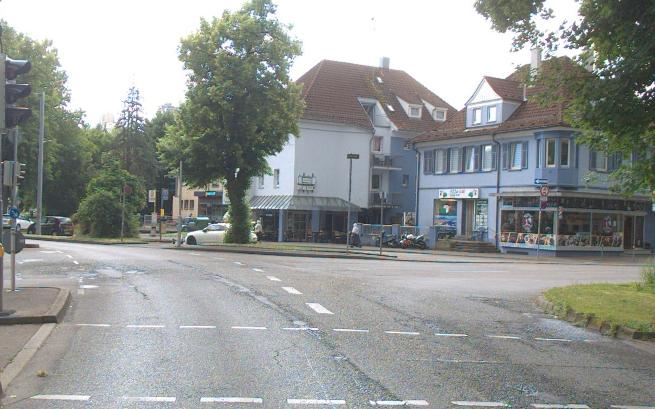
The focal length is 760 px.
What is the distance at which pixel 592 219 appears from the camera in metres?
45.3

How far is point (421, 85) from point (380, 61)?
4107mm

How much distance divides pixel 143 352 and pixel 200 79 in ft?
96.0

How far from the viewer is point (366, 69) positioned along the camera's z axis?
65859 millimetres

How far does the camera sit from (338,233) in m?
53.8

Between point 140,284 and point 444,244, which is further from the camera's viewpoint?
point 444,244

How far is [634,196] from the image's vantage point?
16.3 metres

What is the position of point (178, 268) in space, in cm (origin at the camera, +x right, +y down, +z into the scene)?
(-423, 173, 2138)

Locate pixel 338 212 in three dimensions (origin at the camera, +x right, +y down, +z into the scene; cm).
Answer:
(89, 64, 6650)

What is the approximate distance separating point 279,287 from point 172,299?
340 cm

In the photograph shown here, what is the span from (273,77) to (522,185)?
1931cm

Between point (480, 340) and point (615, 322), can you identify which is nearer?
point (480, 340)

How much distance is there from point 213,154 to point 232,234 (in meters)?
4.02

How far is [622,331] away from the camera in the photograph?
11132 millimetres

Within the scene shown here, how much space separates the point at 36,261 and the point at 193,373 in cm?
1814

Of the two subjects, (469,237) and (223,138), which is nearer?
(223,138)

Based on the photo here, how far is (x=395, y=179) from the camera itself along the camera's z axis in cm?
6137

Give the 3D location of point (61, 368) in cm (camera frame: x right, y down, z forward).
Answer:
(-256, 151, 719)

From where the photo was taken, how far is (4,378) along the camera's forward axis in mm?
6494

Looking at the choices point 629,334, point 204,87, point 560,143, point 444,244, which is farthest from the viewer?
point 444,244

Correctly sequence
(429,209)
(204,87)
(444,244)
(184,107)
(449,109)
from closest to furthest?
(184,107) < (204,87) < (444,244) < (429,209) < (449,109)

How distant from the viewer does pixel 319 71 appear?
6233cm

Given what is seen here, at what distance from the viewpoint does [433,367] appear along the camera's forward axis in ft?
25.9
